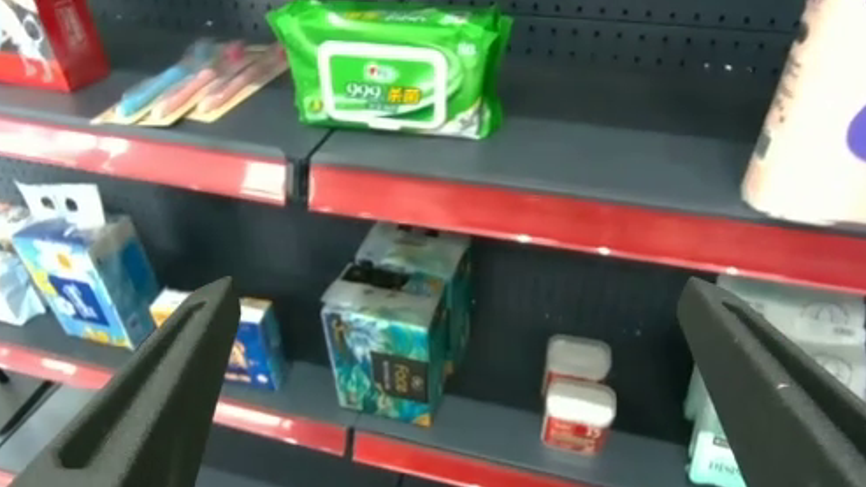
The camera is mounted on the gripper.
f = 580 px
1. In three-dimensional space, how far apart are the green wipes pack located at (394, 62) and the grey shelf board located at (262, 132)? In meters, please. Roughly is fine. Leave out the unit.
0.15
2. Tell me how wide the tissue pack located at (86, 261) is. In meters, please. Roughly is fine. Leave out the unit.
0.15
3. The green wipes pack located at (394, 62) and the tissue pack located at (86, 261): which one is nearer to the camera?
green wipes pack
